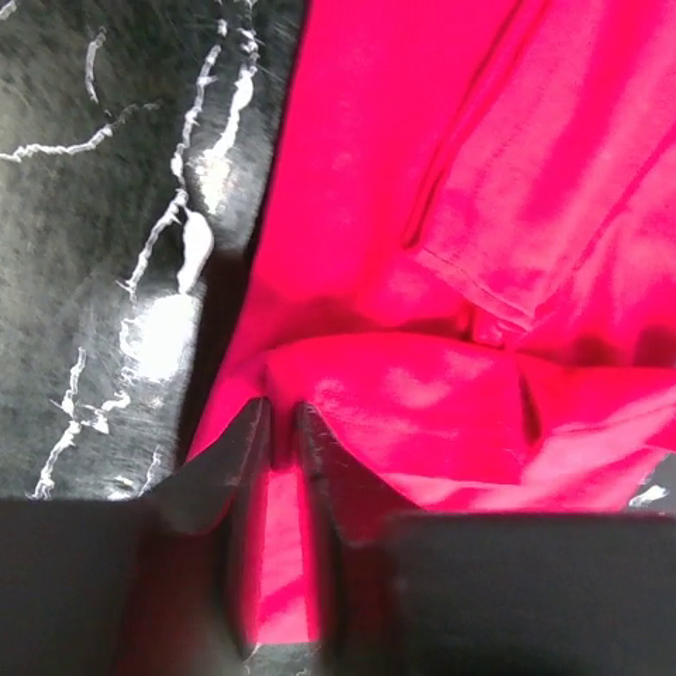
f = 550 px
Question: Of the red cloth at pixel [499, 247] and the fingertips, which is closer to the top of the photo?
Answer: The red cloth at pixel [499, 247]

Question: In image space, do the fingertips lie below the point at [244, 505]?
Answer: No

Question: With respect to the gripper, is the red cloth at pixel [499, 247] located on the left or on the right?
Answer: Right

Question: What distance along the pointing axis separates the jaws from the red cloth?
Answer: 0.060 m

